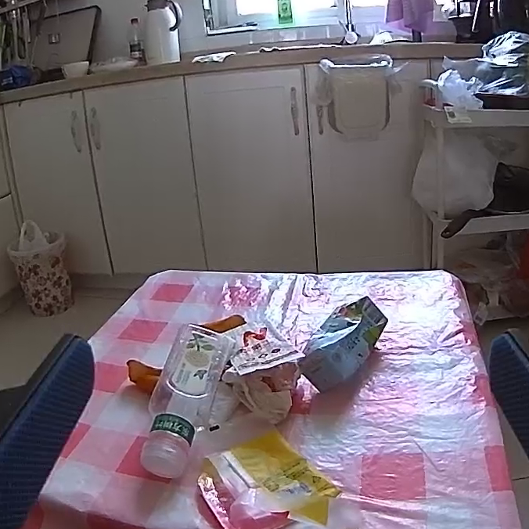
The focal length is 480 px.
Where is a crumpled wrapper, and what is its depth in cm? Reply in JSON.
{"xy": [264, 377], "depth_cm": 47.1}
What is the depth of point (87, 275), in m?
1.70
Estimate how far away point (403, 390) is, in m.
0.48
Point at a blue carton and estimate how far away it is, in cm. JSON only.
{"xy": [343, 342], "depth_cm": 49.9}
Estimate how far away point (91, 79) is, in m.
1.47
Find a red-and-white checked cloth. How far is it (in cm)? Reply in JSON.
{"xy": [416, 463], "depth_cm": 37.0}
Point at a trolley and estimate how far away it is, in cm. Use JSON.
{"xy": [505, 221], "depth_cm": 117.2}
